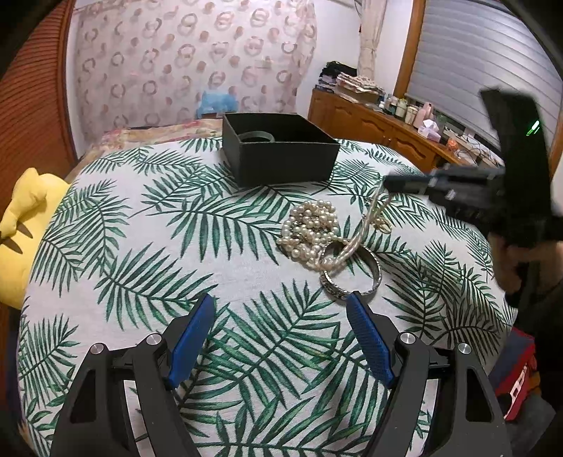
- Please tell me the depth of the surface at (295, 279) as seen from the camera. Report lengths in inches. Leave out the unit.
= 7
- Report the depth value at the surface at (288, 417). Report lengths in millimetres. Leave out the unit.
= 99
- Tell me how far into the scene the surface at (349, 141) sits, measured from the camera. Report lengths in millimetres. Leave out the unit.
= 432
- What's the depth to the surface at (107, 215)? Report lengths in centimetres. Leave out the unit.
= 18
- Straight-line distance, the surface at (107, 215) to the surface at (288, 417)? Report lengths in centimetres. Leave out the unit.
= 25
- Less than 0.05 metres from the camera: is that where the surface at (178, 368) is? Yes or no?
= No
